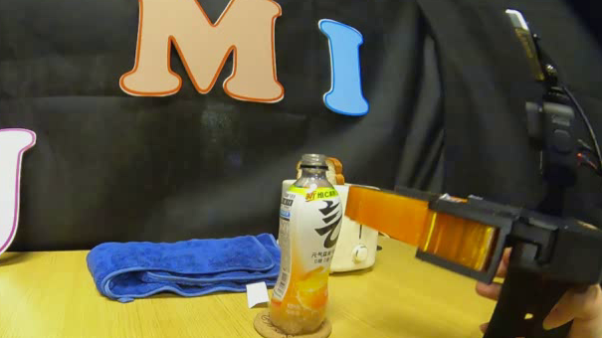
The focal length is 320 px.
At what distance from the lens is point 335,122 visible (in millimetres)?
897

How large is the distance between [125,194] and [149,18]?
17.59 inches

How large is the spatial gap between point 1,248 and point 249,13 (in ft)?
2.66

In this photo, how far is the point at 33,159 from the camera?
1.523 feet

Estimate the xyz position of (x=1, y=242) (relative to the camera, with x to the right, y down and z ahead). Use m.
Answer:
(-0.520, 0.132, 0.362)

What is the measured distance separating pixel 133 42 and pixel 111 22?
0.246ft

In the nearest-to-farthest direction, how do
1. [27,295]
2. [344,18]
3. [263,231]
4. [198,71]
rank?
[27,295]
[198,71]
[263,231]
[344,18]

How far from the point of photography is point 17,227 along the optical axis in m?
0.44

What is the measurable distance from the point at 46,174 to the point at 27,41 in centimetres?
34.1

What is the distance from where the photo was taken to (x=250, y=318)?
1.122 ft

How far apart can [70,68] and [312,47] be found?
61.2cm

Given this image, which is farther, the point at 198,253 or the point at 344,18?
the point at 344,18

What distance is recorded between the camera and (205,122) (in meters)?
0.68

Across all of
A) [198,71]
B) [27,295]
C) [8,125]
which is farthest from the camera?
[198,71]

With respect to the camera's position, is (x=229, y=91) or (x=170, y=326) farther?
(x=229, y=91)

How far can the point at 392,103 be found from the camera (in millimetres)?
1017

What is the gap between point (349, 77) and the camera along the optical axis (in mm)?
914

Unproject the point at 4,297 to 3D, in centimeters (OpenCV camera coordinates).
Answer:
(-37.5, 18.5, 24.5)

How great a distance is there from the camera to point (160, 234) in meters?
0.64

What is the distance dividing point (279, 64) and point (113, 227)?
0.60 meters

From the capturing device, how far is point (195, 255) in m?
0.48

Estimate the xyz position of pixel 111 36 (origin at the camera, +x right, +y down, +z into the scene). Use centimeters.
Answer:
(-35.3, -34.0, 53.3)

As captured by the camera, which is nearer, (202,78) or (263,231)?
(202,78)
